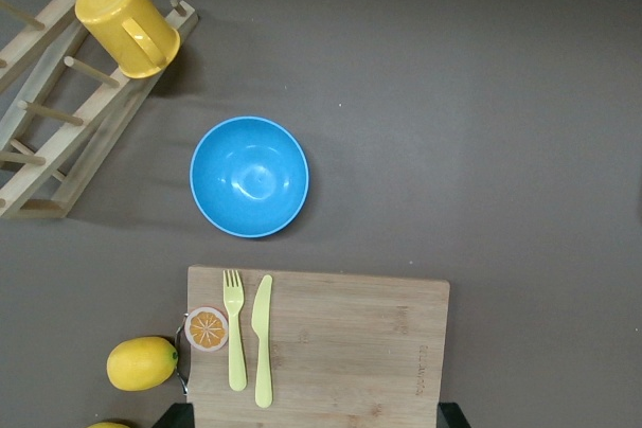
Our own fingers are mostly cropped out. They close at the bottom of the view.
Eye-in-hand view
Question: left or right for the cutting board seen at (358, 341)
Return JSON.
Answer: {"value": "right"}

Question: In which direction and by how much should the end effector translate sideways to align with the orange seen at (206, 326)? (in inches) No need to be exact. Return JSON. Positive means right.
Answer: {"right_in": -6}

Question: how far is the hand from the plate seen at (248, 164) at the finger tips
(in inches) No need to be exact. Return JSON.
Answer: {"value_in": 15}

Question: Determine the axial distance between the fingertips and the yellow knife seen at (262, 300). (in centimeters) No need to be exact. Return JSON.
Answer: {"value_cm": 35}

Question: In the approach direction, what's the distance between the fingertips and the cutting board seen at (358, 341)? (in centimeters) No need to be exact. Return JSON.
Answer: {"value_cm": 36}

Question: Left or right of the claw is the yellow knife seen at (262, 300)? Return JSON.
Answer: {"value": "left"}

